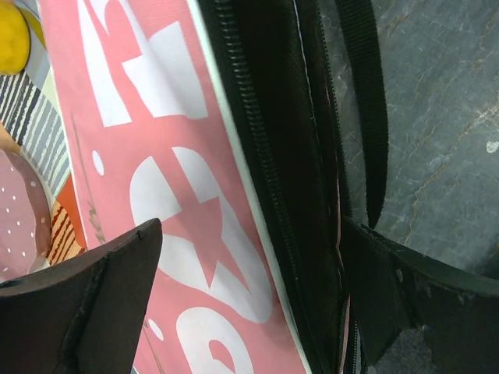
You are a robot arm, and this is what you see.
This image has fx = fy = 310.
Would the gripper have to move left or right to meet the yellow mug at pixel (14, 33)? Answer in JSON.

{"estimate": "left"}

Advance the TCP 20 inches along its approach direction: would it remain short of the yellow mug at pixel (14, 33)? Answer in JSON.

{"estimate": false}

